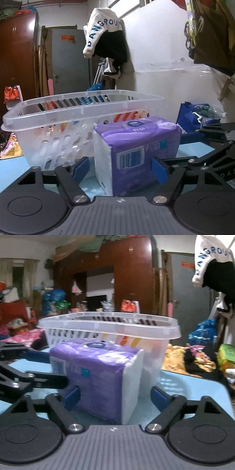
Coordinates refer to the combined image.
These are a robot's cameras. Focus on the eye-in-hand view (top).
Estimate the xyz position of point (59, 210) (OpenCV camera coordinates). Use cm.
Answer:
(-2.5, 3.9, 4.3)

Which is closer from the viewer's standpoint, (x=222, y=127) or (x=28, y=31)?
(x=222, y=127)

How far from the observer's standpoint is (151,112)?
0.231 metres

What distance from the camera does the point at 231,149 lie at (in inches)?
4.37

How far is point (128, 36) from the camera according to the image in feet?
4.078

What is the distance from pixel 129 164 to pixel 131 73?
1284 millimetres

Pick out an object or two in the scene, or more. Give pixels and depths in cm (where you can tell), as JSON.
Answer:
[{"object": "brown wardrobe", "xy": [15, 54], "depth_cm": 155.4}, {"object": "light blue table", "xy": [2, 173]}, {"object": "clear slotted plastic basket", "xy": [76, 115]}]

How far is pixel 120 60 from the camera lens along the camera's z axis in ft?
4.301

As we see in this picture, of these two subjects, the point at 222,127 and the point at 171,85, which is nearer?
the point at 222,127

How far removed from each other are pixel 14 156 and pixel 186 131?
1036 millimetres

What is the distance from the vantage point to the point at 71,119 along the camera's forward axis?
159 millimetres

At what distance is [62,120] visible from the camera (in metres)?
0.154

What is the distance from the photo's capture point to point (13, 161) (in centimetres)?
23.9

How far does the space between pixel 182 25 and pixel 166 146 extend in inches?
36.48

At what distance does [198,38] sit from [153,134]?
50.6 cm

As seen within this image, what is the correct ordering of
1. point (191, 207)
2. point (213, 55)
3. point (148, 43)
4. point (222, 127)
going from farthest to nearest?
point (148, 43) → point (213, 55) → point (222, 127) → point (191, 207)

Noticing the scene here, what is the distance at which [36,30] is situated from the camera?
5.860ft

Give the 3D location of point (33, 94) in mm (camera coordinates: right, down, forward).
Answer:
(-1401, -418, 1901)
